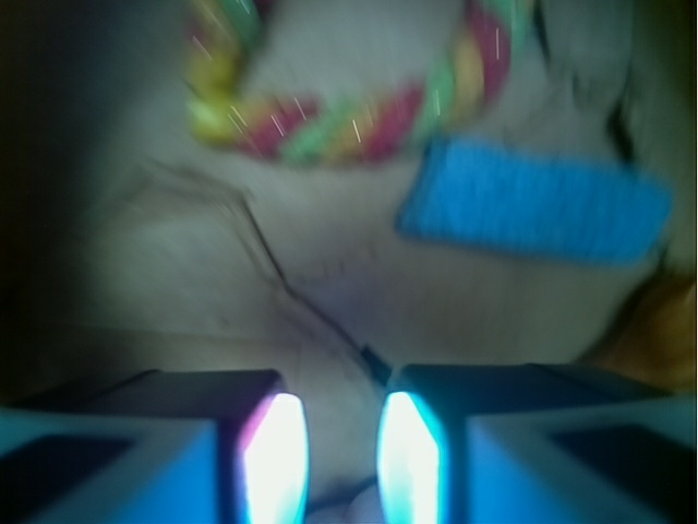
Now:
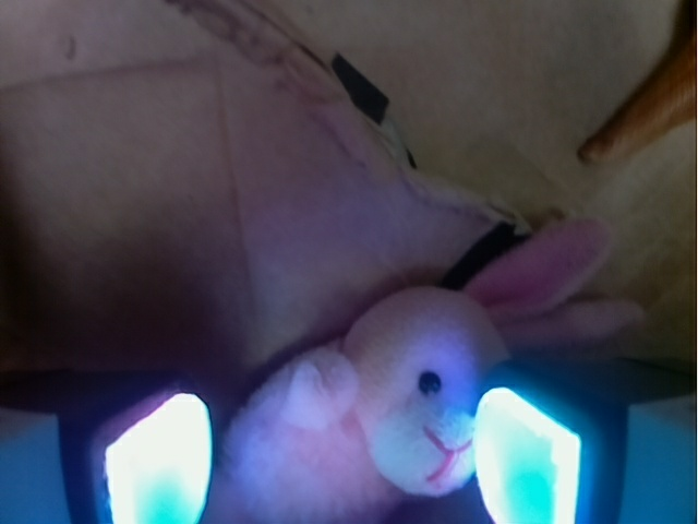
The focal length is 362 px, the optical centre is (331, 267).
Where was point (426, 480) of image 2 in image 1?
out of view
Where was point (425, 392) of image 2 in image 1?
out of view
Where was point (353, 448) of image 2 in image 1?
out of view
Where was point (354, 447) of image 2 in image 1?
out of view
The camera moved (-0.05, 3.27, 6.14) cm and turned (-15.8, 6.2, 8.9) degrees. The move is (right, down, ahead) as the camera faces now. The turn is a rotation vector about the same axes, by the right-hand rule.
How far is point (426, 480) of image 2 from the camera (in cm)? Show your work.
Same point in image 1: out of view, so can't triangulate
Estimated depth ≈ 7.7 cm
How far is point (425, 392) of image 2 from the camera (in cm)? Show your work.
Same point in image 1: out of view, so can't triangulate
Estimated depth ≈ 7.8 cm
